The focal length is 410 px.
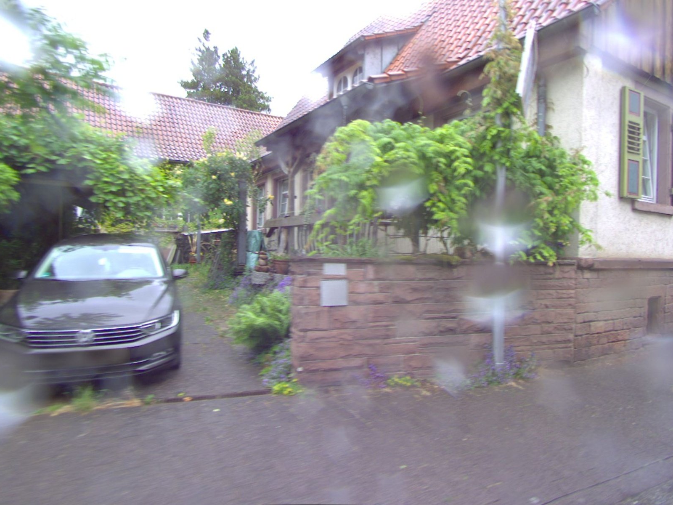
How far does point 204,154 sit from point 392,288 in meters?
8.02

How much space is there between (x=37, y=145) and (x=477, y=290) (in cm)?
685

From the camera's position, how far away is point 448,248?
7.15 m

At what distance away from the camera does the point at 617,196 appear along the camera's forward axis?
6.19 meters

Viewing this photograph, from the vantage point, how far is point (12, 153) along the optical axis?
6137mm

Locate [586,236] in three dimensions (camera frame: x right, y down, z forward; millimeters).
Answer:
(2889, -180, 4972)

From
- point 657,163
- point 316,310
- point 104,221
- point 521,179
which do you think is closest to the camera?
point 316,310

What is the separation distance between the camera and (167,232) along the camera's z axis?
16767 mm

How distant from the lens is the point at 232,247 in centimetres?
1192

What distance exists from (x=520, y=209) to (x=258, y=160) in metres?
9.38

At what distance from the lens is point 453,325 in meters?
4.84

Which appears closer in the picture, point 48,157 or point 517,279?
point 517,279

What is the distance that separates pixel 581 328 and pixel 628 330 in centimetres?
129

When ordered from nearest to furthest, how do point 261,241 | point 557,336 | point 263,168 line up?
1. point 557,336
2. point 261,241
3. point 263,168

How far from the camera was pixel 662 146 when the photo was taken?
704 cm

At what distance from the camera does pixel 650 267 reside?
22.0 ft

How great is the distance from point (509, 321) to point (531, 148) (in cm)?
201

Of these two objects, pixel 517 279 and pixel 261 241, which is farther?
pixel 261 241

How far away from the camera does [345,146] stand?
4810mm

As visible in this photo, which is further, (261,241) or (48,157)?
(261,241)

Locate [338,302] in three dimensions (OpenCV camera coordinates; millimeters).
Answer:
(19, 503, 4333)

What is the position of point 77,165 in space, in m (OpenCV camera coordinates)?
(-4.34, -1.40, 6.71)

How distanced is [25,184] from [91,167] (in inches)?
93.0
